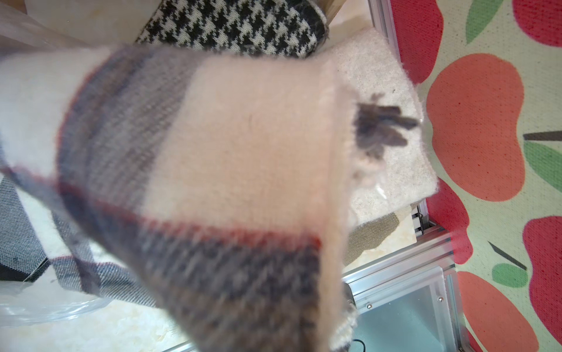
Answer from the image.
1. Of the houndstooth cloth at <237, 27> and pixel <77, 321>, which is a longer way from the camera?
That would be pixel <77, 321>.
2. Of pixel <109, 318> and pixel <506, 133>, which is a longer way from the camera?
That would be pixel <109, 318>.
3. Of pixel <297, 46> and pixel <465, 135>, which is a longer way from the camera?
That would be pixel <465, 135>.
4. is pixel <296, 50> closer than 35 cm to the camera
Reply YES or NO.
YES
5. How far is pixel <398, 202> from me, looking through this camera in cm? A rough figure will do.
Looks like 26 cm.
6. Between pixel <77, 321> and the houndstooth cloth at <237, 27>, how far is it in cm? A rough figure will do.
Somewhere around 50 cm.
